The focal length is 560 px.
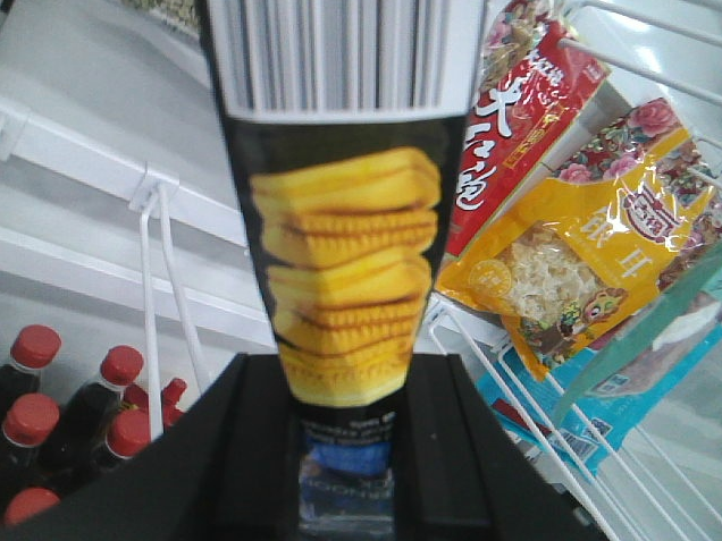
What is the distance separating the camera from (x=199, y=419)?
0.084 meters

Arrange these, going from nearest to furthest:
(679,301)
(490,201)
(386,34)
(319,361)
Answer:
1. (386,34)
2. (319,361)
3. (679,301)
4. (490,201)

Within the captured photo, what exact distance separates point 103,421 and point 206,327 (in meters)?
0.114

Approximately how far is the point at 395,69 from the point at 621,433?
763 millimetres

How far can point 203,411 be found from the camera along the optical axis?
0.283 ft

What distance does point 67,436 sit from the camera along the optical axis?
1.514 ft

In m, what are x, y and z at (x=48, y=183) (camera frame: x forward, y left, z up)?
(0.415, 0.234, 0.066)

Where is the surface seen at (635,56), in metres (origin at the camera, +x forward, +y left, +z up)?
(0.495, -0.241, 0.189)

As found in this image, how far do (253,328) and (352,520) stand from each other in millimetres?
459

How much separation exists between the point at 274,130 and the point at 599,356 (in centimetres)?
25.9

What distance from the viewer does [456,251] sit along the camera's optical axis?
1.800 ft

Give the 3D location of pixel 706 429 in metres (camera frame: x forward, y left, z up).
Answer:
(1.058, -0.629, -0.289)

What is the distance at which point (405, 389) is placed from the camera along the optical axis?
0.098 m

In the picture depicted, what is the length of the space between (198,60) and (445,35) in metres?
0.319

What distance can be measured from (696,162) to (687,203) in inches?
1.65

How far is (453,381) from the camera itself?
0.335 feet

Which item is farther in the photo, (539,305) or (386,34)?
(539,305)

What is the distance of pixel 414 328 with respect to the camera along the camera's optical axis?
8.6cm

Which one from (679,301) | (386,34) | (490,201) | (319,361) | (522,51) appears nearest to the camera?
(386,34)

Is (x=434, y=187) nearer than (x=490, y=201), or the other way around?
(x=434, y=187)

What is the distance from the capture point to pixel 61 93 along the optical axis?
379 mm

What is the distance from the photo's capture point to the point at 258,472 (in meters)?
0.084

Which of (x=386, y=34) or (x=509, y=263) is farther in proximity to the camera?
(x=509, y=263)
